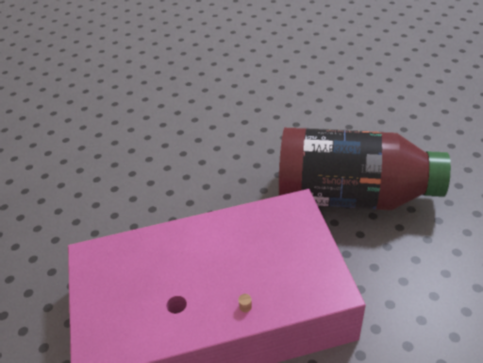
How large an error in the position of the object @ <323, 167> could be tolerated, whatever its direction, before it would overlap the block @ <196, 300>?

5mm

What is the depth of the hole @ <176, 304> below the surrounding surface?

15mm

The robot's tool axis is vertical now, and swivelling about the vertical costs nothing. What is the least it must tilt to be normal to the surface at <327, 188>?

78 deg

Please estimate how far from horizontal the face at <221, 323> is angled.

0 deg

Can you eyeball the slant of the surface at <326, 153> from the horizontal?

26 deg

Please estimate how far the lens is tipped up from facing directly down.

45 deg

